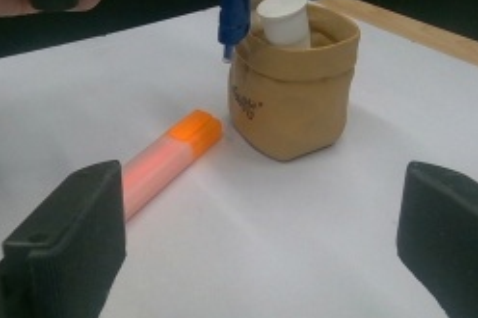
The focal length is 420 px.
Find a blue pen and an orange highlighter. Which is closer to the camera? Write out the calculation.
Blue pen: at (232, 12), depth ≈ 21.3 cm
Orange highlighter: at (185, 141), depth ≈ 26.7 cm
Compare the depths: 21.3 < 26.7
Closer: blue pen
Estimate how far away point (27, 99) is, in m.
0.342
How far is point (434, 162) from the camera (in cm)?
27.0
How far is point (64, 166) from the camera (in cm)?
27.3
